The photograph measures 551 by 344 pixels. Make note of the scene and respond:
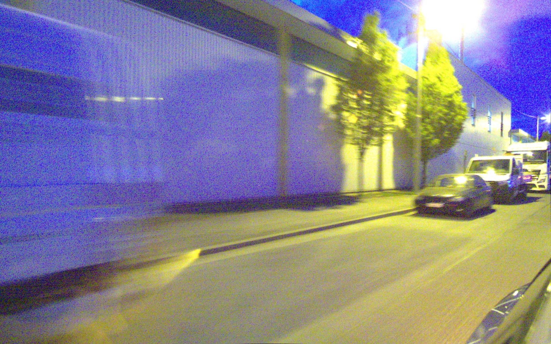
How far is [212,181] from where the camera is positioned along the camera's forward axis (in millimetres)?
9976

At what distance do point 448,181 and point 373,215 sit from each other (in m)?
4.74

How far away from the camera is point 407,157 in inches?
781

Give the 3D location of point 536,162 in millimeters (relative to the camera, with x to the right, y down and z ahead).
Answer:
(18830, -397, 20294)

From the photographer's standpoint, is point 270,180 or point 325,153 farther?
point 325,153

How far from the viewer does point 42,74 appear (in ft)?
6.55

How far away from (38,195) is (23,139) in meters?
0.37

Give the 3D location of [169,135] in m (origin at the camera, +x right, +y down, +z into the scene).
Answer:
(-3.22, -1.00, 8.97)

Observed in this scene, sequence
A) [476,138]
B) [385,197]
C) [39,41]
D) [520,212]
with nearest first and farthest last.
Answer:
[39,41] < [520,212] < [385,197] < [476,138]

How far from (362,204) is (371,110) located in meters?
4.14

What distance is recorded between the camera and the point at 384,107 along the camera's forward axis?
1292cm

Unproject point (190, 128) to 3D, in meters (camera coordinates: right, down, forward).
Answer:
(-2.69, -1.28, 9.44)

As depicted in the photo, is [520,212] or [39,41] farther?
[520,212]

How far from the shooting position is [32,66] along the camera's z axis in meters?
1.96

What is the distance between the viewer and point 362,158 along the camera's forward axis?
13.9 metres

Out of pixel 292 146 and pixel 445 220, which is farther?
pixel 292 146

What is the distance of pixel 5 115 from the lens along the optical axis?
1840 millimetres

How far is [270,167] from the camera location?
11.7m

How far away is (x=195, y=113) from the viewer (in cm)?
956

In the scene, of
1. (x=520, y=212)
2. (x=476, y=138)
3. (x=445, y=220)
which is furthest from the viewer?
(x=476, y=138)

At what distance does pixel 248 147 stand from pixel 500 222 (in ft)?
27.3

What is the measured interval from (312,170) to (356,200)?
239 centimetres

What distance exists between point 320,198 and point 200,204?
560 centimetres
